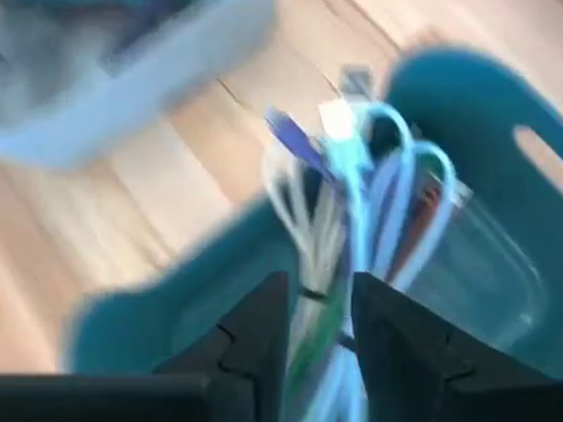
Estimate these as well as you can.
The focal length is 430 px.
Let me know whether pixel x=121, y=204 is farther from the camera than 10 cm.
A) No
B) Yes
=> B) Yes
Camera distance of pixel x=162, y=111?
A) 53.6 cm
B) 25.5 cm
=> B) 25.5 cm
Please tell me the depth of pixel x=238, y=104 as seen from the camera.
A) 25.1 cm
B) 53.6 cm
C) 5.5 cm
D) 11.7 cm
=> A) 25.1 cm
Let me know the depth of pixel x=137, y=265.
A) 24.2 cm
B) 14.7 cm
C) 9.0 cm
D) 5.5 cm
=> A) 24.2 cm
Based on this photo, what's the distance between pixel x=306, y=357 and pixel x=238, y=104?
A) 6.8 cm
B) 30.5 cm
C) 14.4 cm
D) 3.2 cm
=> C) 14.4 cm
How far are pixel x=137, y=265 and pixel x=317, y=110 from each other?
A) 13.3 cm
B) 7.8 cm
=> A) 13.3 cm
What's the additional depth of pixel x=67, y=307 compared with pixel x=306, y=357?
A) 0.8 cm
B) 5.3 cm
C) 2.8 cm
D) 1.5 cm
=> B) 5.3 cm
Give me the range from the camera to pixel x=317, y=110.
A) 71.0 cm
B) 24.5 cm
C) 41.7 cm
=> B) 24.5 cm
